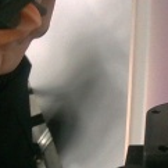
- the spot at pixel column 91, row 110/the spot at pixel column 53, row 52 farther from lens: spot at pixel column 53, row 52
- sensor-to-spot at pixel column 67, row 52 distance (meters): 0.393
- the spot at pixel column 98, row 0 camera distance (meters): 0.369
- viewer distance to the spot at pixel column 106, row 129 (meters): 0.295
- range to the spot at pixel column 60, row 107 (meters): 0.370
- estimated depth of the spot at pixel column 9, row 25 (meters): 0.135
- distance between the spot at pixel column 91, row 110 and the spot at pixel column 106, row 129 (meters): 0.035
